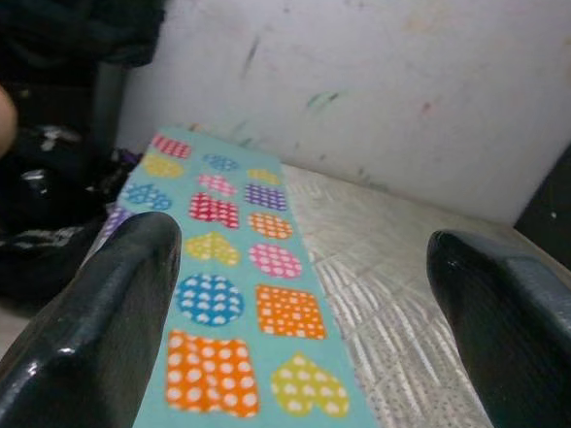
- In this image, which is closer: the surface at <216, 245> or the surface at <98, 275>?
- The surface at <98, 275>
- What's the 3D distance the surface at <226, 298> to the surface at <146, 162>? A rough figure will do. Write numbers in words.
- Five hundred thirty-eight millimetres
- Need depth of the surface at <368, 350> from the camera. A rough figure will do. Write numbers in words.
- Seven hundred forty-two millimetres
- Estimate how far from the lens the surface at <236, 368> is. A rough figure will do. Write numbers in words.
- Five hundred ninety-four millimetres
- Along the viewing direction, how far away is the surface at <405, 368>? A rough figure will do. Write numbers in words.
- Seven hundred thirty-two millimetres
